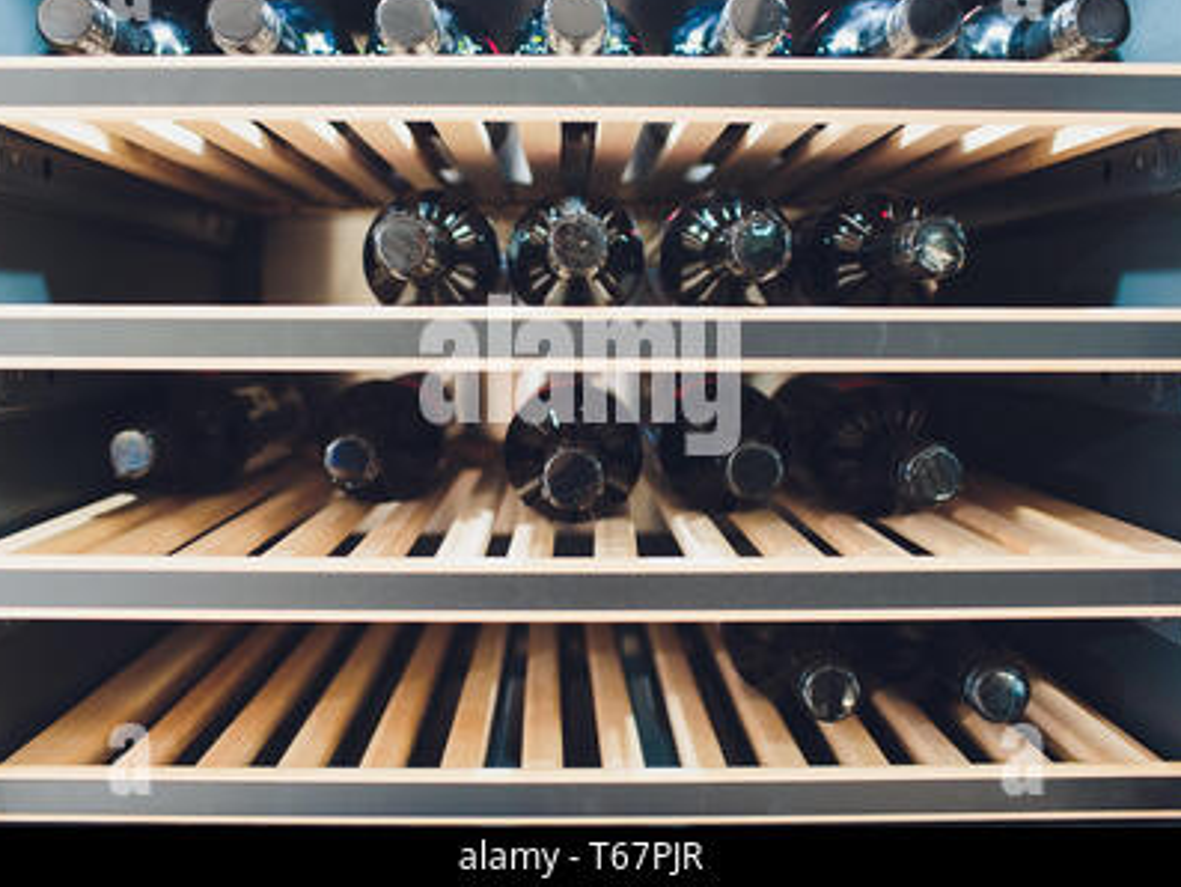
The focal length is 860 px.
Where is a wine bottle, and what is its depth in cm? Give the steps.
Location: (209, 433)
Endpoints: (111, 459), (304, 409)
Span in pixels = √((304 - 111)² + (459 - 409)²) = 199 px
True span ≈ 11.9 cm
Depth = focal length × true span / span in pixels = 860 × 11.9 / 199 = 51.4 cm
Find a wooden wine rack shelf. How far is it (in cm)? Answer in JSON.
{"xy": [542, 742], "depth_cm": 40.8}
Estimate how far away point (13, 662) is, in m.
0.421
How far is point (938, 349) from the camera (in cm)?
35.2
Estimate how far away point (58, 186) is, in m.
0.429
